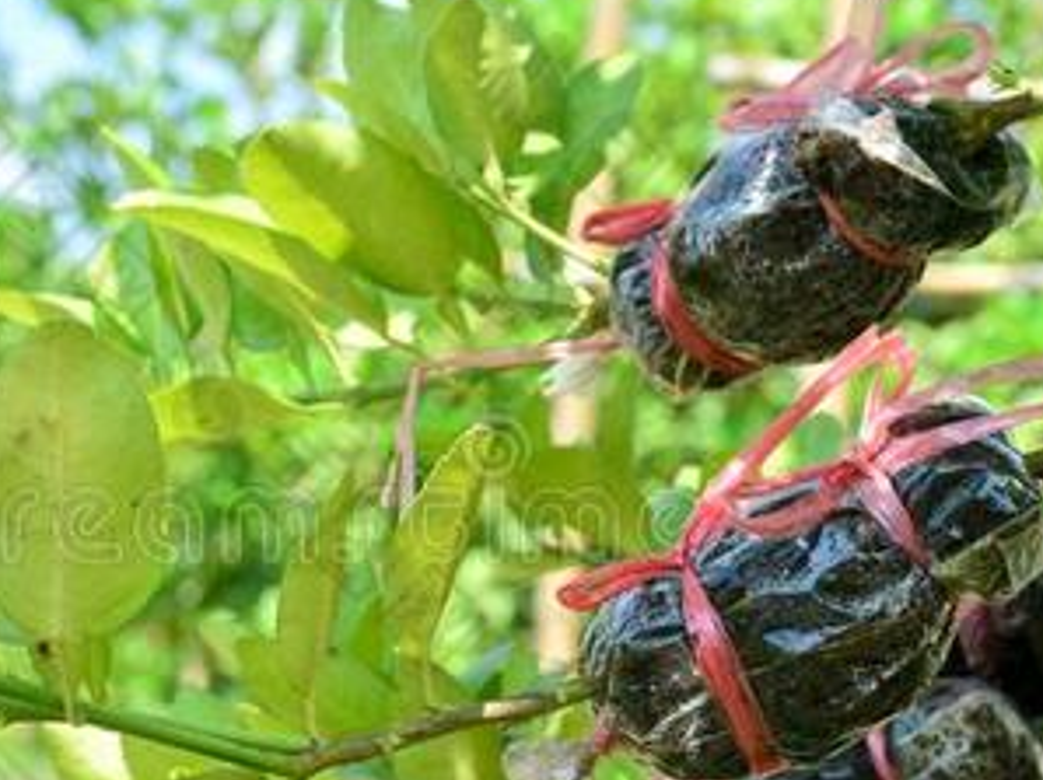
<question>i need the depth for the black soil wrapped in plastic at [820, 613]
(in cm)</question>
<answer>69.3 cm</answer>
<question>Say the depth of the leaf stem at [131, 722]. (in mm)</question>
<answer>695 mm</answer>
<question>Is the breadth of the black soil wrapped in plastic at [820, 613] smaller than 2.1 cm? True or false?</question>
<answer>False</answer>
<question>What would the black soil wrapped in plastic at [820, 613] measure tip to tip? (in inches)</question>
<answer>3.8 in</answer>
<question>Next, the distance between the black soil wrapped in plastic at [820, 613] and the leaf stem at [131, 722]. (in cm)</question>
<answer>13.7 cm</answer>
